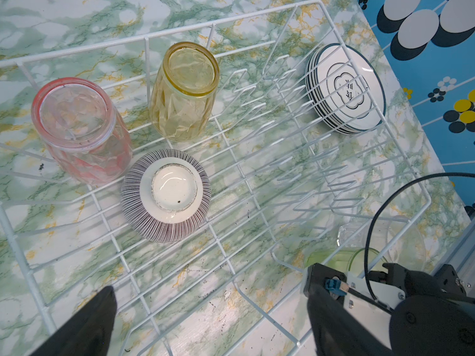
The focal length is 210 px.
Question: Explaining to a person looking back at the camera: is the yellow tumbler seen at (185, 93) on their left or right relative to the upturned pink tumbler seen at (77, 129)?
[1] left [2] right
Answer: [1]

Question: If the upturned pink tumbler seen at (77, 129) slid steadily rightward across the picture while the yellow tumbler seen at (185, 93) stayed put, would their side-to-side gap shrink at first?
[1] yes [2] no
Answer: [1]

